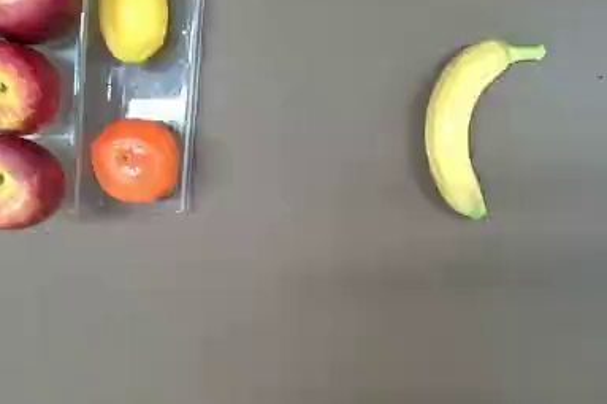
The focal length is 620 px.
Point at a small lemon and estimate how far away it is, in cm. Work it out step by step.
Location: (132, 10)
Endpoints: (99, 12), (168, 12)
Apparent size = 168 - 99 = 69 px
True size: about 5.8 cm
Depth = focal length * true size / apparent size = 620 * 5.8 / 69 = 52.1 cm
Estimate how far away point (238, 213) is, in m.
0.610
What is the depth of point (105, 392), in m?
0.643
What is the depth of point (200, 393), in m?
0.643
